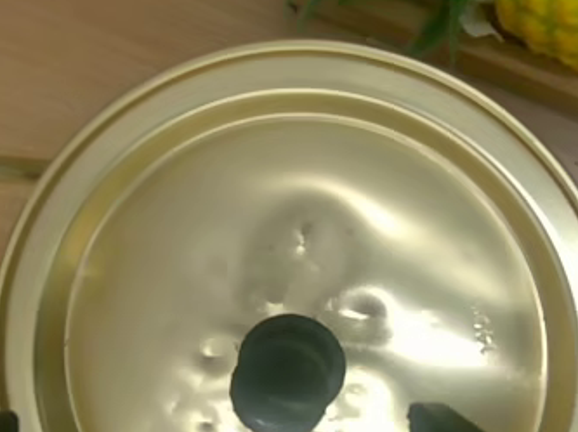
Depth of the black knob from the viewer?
15.4 centimetres
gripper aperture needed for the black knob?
2.5 centimetres
